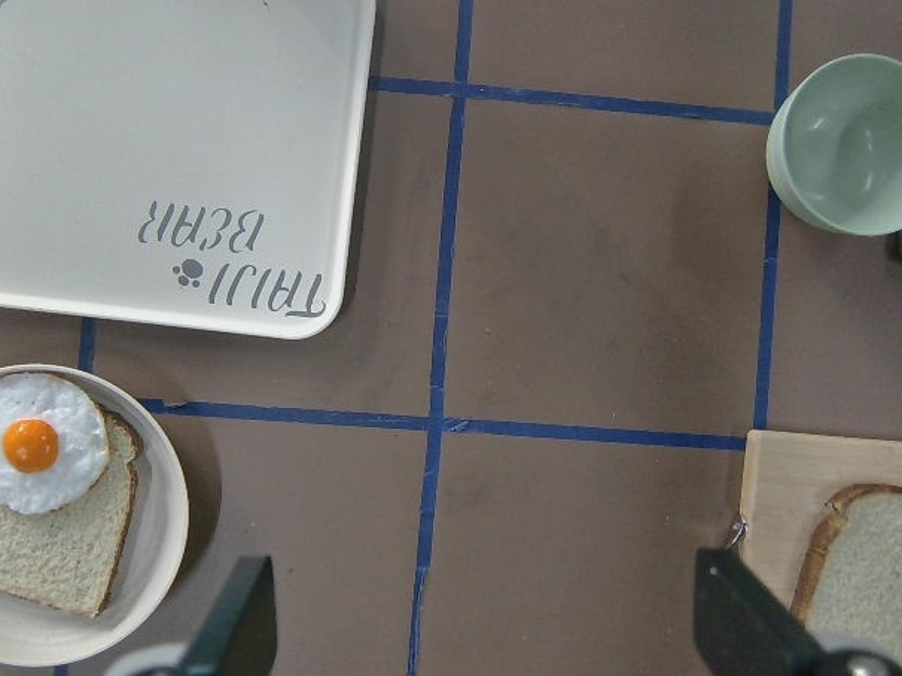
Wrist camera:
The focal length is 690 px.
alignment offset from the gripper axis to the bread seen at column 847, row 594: 280 millimetres right, then 164 millimetres down
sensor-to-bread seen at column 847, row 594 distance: 478 millimetres
